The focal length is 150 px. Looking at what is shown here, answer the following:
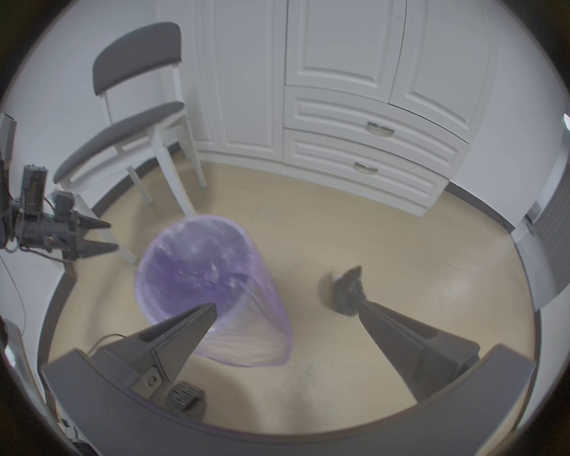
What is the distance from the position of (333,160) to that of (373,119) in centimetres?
24.7

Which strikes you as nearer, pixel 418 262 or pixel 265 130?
pixel 418 262

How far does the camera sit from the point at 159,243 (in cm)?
25.3

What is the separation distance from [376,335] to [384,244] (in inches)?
23.52

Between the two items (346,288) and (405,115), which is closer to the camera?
(346,288)

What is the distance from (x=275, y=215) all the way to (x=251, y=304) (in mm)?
468

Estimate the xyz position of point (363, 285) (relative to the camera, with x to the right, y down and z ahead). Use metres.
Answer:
(0.255, 0.186, 0.449)

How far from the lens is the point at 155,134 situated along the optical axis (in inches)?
9.18

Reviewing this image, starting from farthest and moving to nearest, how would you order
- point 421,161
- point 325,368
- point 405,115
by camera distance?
point 421,161
point 405,115
point 325,368

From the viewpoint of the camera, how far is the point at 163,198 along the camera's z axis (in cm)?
69.6

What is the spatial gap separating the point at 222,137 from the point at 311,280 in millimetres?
853

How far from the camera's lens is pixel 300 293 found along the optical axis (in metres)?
0.437

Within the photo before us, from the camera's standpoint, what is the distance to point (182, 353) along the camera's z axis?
0.051 m

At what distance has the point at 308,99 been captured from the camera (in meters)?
0.490

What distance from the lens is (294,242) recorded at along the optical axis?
1.816ft

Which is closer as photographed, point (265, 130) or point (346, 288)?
point (346, 288)

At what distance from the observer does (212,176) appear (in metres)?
0.823

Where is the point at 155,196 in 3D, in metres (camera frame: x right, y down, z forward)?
(-0.748, -0.186, 0.713)

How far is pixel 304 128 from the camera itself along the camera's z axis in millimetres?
585

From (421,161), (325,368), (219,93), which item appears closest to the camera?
(325,368)

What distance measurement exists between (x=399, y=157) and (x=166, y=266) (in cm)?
84.7

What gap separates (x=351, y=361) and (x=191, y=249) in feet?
1.601

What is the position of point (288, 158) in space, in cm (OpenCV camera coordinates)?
(1.7, -35.0, 73.4)
